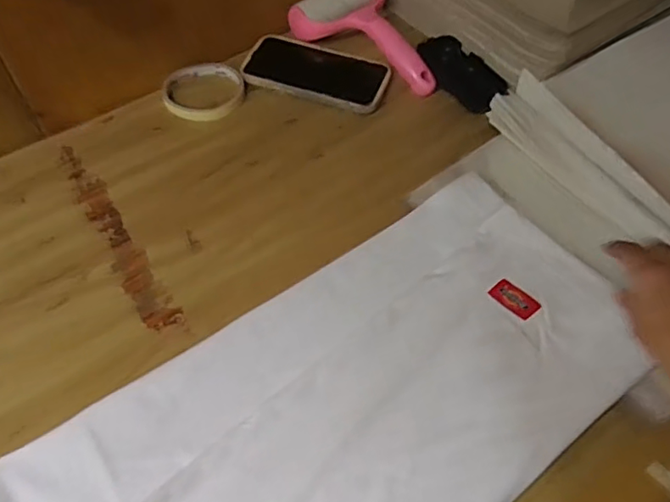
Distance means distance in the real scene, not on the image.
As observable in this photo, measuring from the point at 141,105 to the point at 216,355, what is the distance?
1.038 feet

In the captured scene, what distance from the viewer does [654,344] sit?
1.226 feet

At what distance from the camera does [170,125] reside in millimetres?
596

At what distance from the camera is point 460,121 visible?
0.597 meters

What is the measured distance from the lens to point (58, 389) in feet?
1.463

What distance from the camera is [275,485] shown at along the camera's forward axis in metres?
0.392

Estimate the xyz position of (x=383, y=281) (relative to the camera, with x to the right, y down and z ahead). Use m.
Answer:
(0.042, 0.027, 0.489)

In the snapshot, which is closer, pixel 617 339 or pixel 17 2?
pixel 617 339

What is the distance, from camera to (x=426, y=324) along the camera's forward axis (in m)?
0.462

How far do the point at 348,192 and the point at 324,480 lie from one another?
27.0 centimetres

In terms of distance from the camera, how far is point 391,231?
1.719ft

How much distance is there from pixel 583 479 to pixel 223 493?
25.4 cm

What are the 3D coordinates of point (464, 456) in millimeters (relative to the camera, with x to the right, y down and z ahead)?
(92, 146, 403)

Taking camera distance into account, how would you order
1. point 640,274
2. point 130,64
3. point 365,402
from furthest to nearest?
point 130,64 → point 365,402 → point 640,274

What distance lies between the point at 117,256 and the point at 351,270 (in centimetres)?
21.1

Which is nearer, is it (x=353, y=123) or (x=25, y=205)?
(x=25, y=205)

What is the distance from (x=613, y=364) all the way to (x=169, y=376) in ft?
1.126

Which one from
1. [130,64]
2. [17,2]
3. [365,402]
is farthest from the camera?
[130,64]

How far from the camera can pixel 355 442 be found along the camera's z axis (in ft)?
1.353

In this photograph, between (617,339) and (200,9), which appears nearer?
(617,339)

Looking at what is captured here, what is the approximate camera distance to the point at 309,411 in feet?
1.390

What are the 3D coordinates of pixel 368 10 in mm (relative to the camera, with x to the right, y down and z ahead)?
(38, -276, 651)

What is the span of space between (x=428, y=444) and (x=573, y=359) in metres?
0.134
